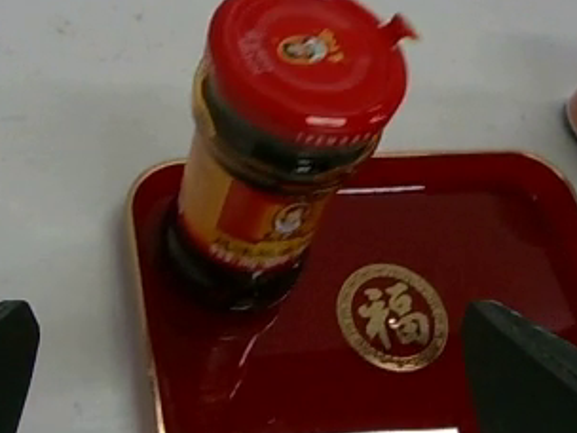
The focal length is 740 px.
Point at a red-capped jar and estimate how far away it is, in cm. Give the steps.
Pixel: (302, 73)
Edge pixels: (195, 124), (354, 169)
Span in the image = √((354 − 195)² + (169 − 124)²) = 165 px
Actual span ≈ 5.5 cm
Depth = focal length × actual span ÷ span in the image = 740 × 5.5 ÷ 165 = 24.7 cm
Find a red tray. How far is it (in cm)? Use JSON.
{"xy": [297, 420], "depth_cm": 31.1}
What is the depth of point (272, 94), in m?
0.218
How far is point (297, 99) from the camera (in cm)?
21.9
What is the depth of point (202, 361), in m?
0.314
